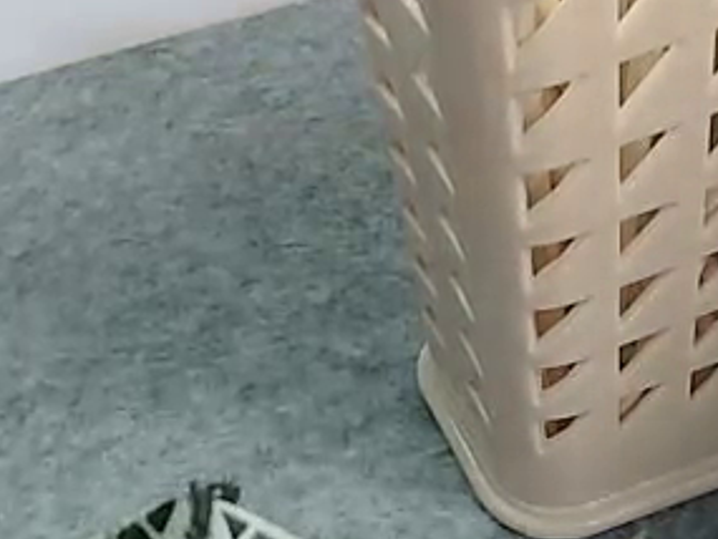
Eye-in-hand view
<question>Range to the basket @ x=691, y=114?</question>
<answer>Around 19.0 centimeters</answer>
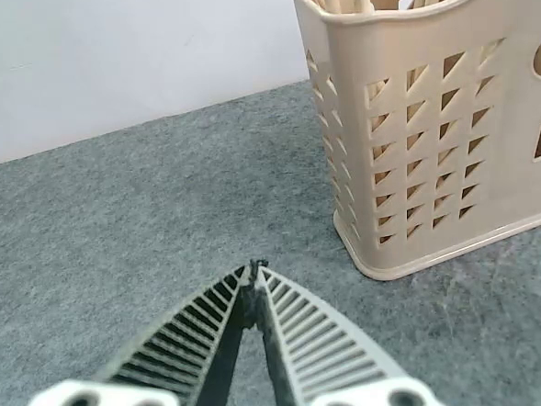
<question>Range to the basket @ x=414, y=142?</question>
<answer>Around 18.7 centimeters</answer>
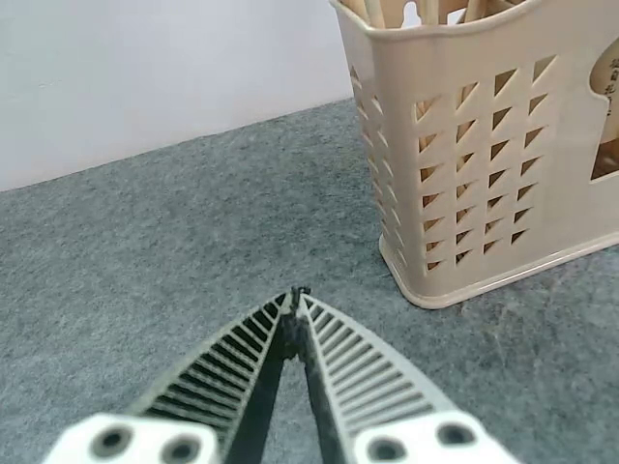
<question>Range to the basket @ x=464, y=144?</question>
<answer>Around 17.9 centimeters</answer>
